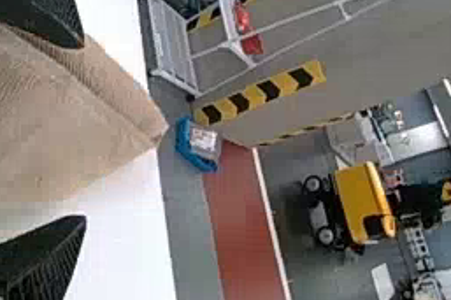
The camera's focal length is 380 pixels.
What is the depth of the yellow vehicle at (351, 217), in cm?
360.0
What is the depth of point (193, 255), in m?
1.819
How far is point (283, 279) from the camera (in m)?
2.752
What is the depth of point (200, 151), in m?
2.033
